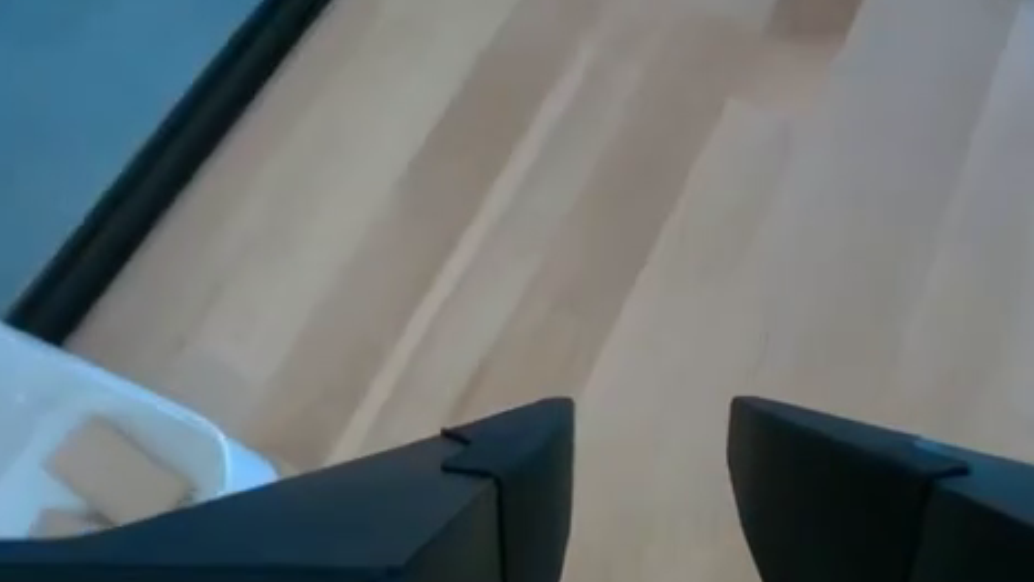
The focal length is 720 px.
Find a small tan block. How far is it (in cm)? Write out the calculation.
Location: (127, 485)
Opposite edges: (93, 509), (140, 450)
Apparent span = √((140 − 93)² + (509 − 450)²) = 75 px
Actual span ≈ 3.3 cm
Depth = focal length × actual span ÷ apparent span = 720 × 3.3 ÷ 75 = 31.7 cm
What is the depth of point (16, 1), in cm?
136.6
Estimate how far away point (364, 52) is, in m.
0.42
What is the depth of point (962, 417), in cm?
36.4
